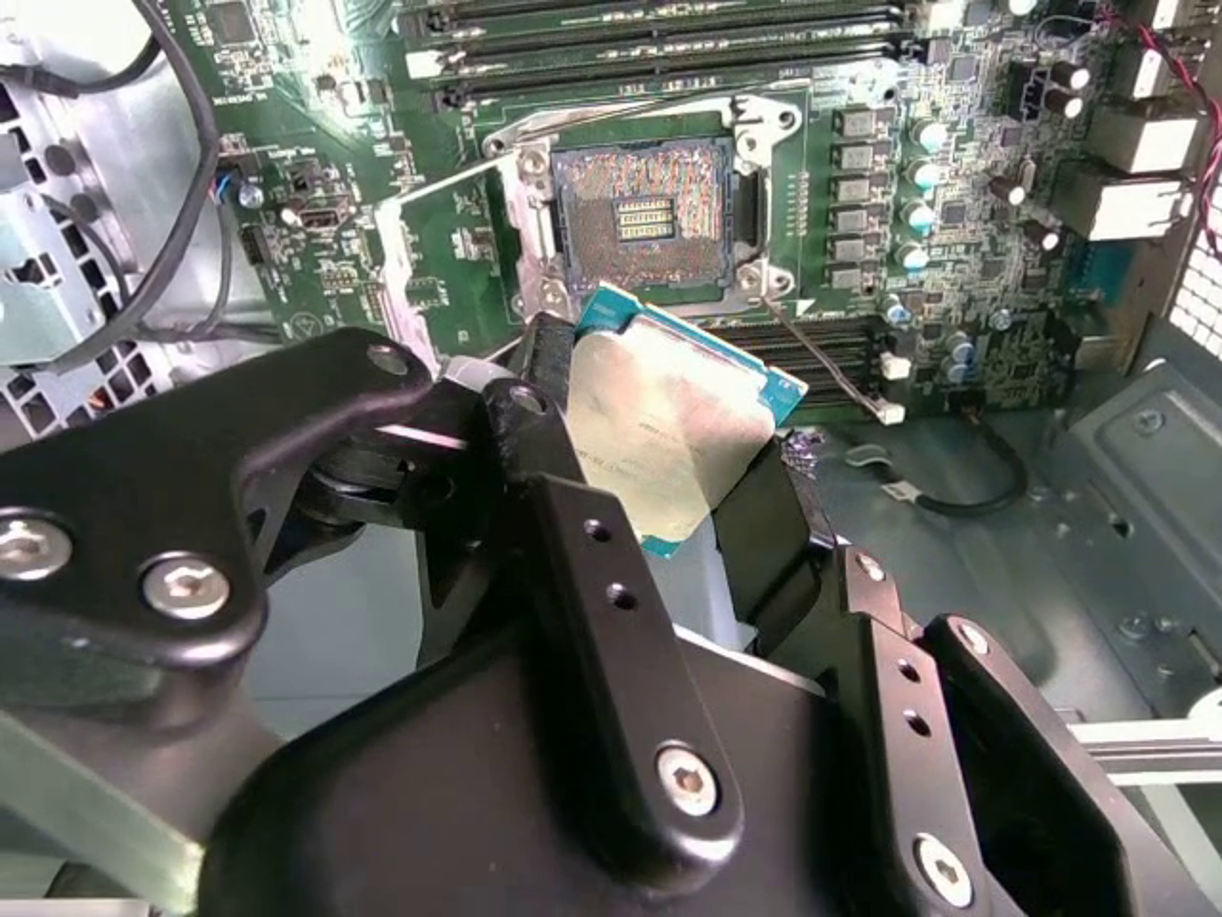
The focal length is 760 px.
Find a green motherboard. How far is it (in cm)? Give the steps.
Pixel: (821, 157)
Edge pixels: (239, 209), (1054, 209)
Size in the image = 1054 - 239 = 815 px
Real size ≈ 28.1 cm
Distance = focal length · real size / size in the image = 760 · 28.1 / 815 = 26.2 cm
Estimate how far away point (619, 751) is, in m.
0.062
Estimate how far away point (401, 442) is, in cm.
10.5
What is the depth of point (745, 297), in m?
0.274
